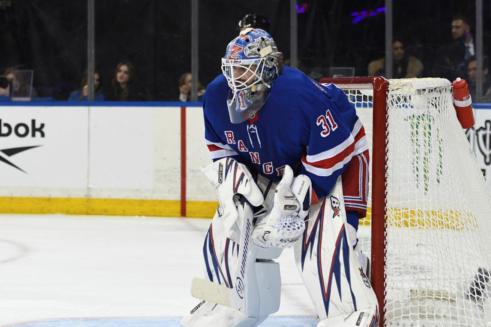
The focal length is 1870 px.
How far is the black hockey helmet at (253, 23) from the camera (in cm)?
1174.2
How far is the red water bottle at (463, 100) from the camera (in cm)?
688.3
